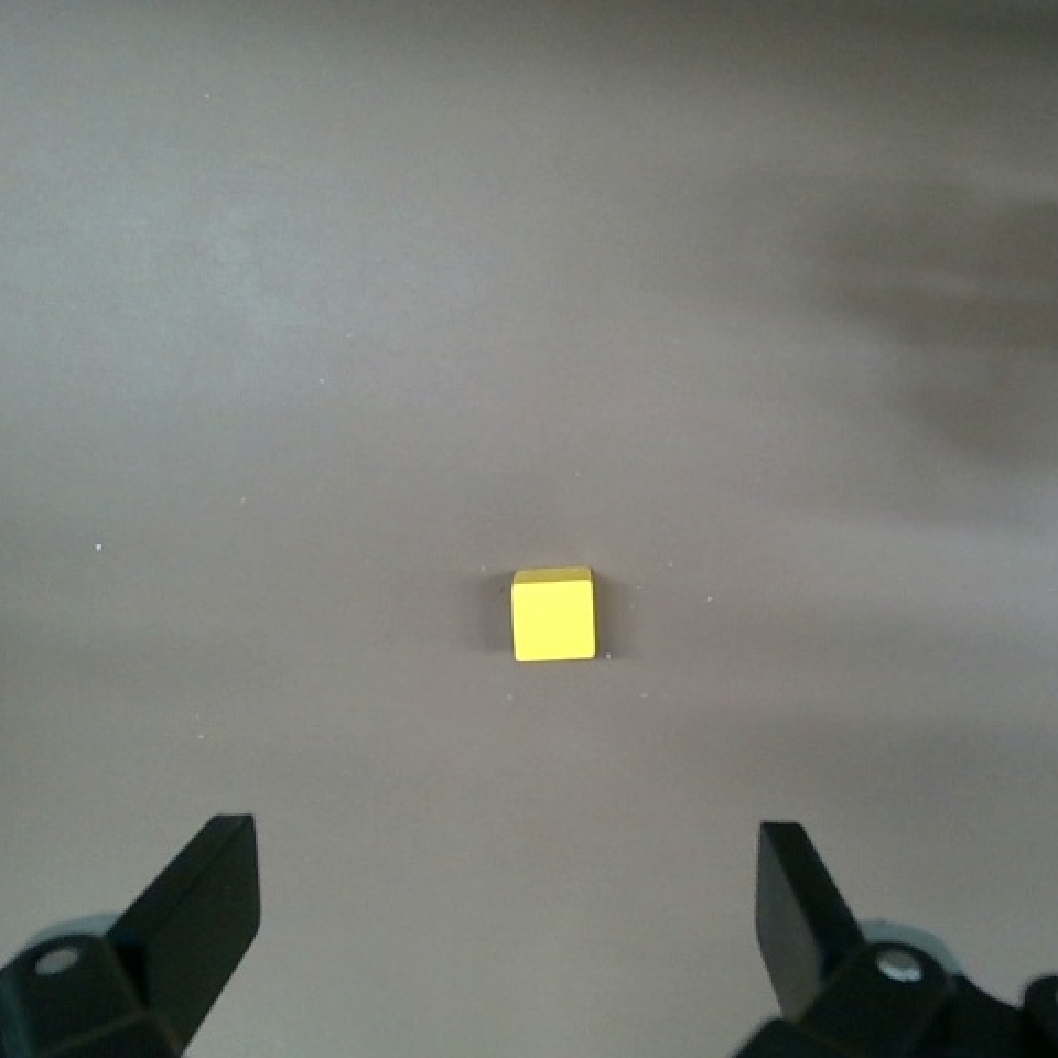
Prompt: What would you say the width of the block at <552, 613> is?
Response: 5.1 cm

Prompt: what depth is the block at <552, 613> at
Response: 52.3 cm

